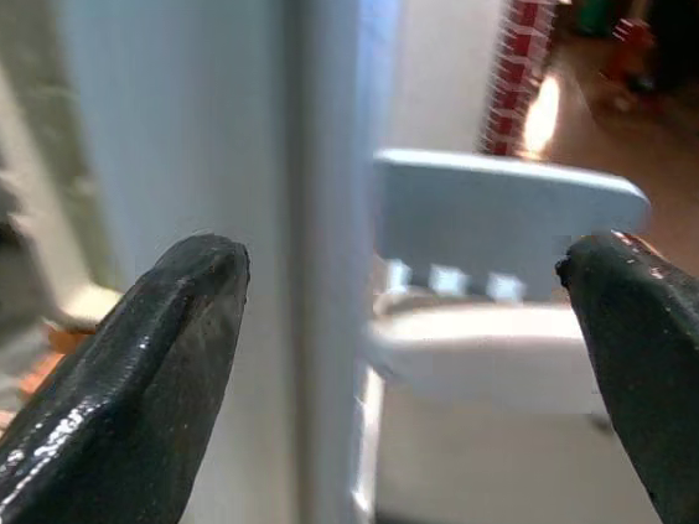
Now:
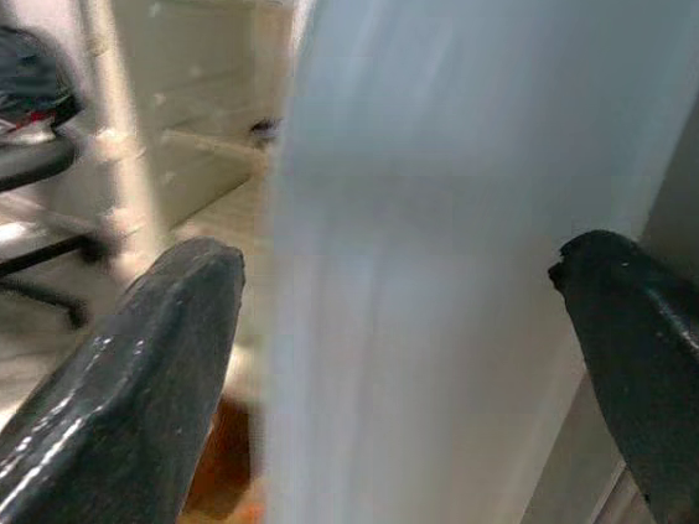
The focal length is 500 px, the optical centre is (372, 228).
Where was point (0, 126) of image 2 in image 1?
out of view
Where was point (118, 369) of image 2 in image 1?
on the gripper
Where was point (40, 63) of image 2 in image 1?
out of view
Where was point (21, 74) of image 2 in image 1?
out of view
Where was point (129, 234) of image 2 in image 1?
[22, 194]
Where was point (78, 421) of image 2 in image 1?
on the gripper
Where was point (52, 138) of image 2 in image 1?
out of view
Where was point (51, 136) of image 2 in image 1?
out of view
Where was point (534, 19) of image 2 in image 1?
out of view
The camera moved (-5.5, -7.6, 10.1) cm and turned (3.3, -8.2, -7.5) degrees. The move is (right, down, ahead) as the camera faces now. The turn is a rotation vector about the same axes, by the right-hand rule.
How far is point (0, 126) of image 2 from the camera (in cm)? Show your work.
Match in image 1: out of view, so can't triangulate
Estimated depth ≈ 97.7 cm
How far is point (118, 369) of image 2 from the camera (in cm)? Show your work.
Match in image 1: it moves with the camera, so can't triangulate
Estimated depth ≈ 6.0 cm
